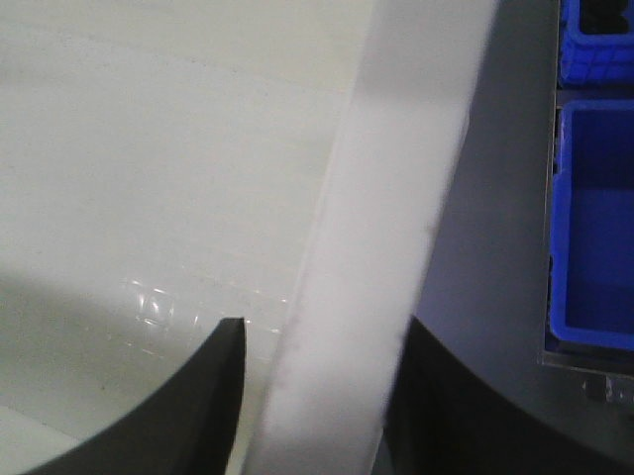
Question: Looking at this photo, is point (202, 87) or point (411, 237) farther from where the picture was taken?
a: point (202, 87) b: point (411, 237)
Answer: a

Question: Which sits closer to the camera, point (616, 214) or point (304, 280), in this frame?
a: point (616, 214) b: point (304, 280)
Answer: b

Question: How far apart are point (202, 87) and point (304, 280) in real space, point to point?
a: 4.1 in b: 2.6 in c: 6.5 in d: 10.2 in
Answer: d

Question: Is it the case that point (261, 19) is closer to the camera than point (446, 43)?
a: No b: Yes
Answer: a

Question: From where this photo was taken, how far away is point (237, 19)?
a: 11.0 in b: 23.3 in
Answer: a

